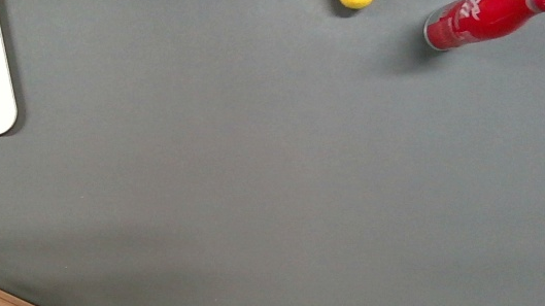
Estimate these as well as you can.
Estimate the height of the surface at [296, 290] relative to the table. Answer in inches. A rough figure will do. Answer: It's 0 inches up.
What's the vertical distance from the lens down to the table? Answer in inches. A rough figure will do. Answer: It's 21 inches up.
